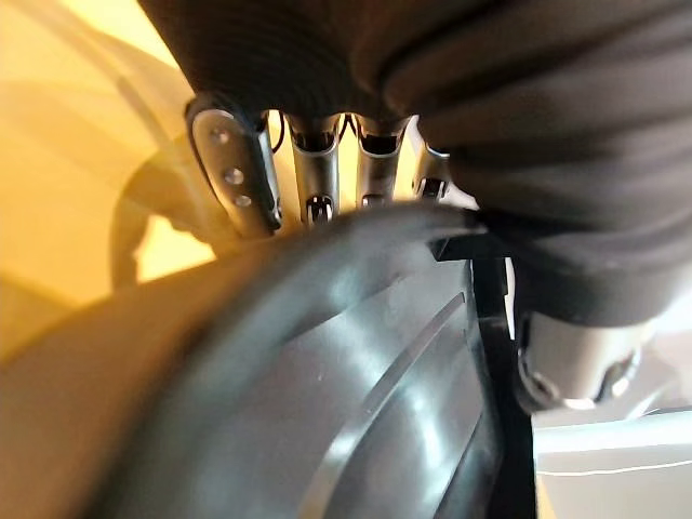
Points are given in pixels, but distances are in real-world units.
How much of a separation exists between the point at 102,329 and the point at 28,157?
0.228 ft

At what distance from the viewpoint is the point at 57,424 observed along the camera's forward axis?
48 millimetres

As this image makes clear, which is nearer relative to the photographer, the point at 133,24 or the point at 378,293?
the point at 378,293

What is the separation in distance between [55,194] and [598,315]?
0.378 feet

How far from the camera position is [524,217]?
60mm

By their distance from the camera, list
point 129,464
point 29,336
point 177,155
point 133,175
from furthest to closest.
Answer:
point 177,155 > point 133,175 > point 29,336 > point 129,464

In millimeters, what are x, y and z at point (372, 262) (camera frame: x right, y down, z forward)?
(4, -2, 74)

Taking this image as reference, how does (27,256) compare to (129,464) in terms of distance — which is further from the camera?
(27,256)

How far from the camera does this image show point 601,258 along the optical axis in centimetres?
5.7

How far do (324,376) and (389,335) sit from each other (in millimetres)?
28

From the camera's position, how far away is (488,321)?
5.21 inches

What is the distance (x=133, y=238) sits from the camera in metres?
0.080

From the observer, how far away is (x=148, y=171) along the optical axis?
0.089 metres

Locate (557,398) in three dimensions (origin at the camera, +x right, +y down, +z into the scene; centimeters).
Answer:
(6.1, 3.9, 9.9)

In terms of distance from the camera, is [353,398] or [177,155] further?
[177,155]

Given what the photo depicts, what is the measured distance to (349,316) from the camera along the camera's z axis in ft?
0.246

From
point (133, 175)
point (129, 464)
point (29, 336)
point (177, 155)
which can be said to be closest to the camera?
point (129, 464)

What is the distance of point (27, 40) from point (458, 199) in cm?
14.2

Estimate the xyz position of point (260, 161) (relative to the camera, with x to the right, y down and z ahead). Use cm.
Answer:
(-2.5, -2.9, 8.7)

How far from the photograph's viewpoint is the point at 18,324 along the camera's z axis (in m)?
0.061

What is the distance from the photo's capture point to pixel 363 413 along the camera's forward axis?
7.8 centimetres
